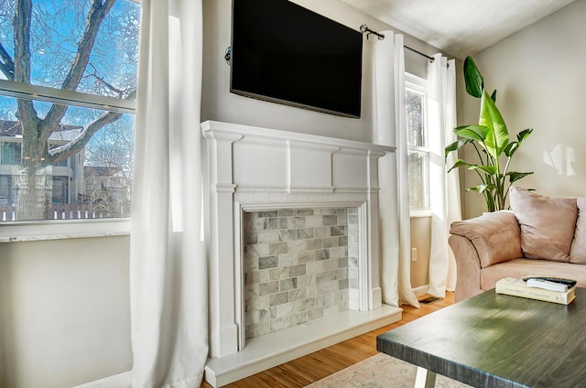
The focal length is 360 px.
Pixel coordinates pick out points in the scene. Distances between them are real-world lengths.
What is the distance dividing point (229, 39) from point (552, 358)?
2126 mm

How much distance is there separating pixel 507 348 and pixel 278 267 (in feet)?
4.69

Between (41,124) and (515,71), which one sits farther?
(515,71)

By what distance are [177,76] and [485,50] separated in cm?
360

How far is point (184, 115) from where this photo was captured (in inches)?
73.3

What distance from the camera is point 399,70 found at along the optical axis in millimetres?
3117

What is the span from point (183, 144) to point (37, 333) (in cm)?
105

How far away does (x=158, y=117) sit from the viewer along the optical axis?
174 cm

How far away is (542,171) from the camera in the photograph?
3596mm

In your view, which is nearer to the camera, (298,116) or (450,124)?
(298,116)

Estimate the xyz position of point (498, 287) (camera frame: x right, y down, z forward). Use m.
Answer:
(0.97, 0.44, 1.71)

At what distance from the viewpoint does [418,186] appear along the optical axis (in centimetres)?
359

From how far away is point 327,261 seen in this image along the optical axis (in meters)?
2.57

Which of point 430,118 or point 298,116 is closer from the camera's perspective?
point 298,116

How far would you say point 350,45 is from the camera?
8.79ft

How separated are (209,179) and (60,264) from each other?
2.53 ft

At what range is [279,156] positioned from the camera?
219 cm

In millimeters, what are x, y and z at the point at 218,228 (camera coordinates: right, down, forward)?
(-395, 182, 1920)

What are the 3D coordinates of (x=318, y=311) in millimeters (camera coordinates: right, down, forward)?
(174, 813, 2504)

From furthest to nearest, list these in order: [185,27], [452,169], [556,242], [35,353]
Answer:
[452,169] > [556,242] > [185,27] > [35,353]

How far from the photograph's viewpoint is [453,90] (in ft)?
12.1

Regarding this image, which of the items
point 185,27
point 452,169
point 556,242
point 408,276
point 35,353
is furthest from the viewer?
point 452,169

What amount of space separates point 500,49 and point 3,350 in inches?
185
